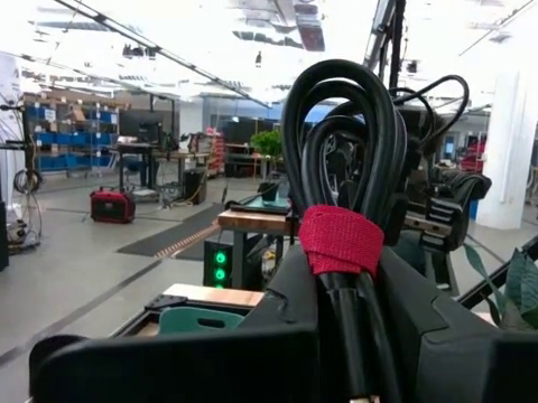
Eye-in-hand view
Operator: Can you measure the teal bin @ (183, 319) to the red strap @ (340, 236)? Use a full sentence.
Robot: The segment joining the teal bin @ (183, 319) and the red strap @ (340, 236) has a length of 550 millimetres.
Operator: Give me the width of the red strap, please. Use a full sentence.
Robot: Measured across, the red strap comes to 22 millimetres.
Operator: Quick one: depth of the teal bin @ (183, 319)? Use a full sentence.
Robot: In camera coordinates, the teal bin @ (183, 319) has a depth of 566 millimetres.
